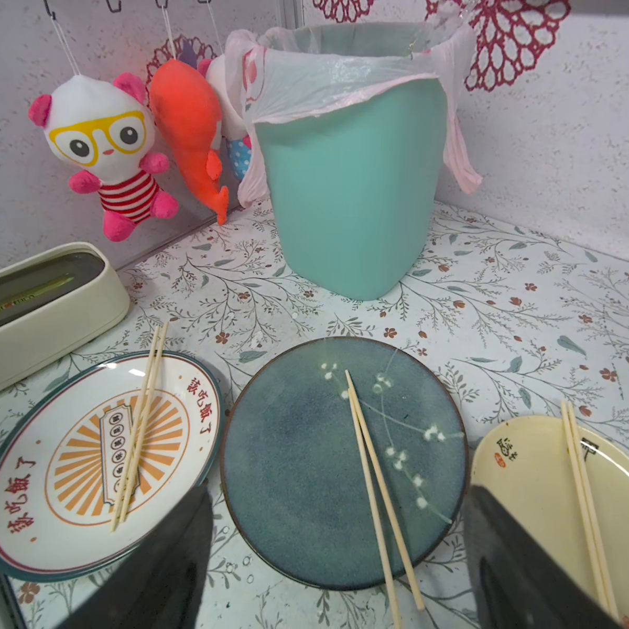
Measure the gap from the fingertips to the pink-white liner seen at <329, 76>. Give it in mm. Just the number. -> 303
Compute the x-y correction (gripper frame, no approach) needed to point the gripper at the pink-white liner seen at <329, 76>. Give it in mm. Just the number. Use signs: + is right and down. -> [-10, -118]
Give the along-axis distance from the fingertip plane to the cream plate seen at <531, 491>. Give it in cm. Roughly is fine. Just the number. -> 14
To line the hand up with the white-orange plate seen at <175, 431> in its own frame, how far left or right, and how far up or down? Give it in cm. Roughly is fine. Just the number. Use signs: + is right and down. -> [-16, +17]
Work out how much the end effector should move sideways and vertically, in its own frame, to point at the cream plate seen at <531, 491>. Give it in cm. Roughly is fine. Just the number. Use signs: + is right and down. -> [+16, +17]
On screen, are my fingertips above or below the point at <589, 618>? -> above
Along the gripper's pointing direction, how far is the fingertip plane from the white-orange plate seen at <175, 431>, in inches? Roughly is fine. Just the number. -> 8
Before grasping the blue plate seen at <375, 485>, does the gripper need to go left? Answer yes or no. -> no
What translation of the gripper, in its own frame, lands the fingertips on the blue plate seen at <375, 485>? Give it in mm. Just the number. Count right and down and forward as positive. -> [+30, +172, +143]
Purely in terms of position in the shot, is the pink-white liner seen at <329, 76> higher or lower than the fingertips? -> higher
